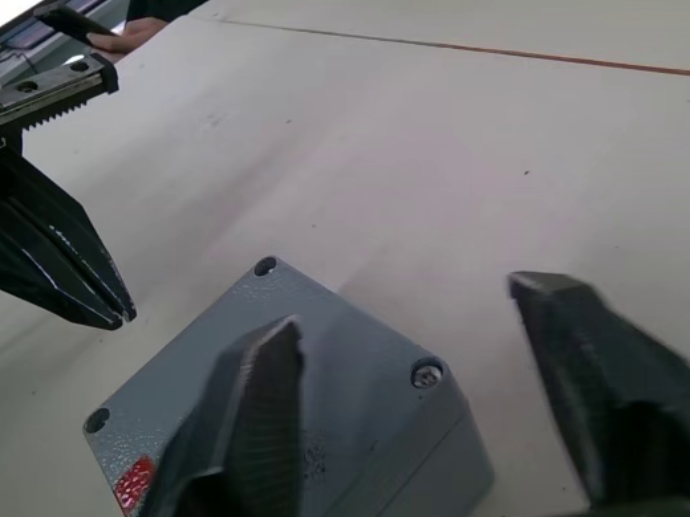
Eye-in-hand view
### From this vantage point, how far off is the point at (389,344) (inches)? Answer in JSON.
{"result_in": 4.7}

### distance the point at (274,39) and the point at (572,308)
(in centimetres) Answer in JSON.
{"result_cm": 41.8}

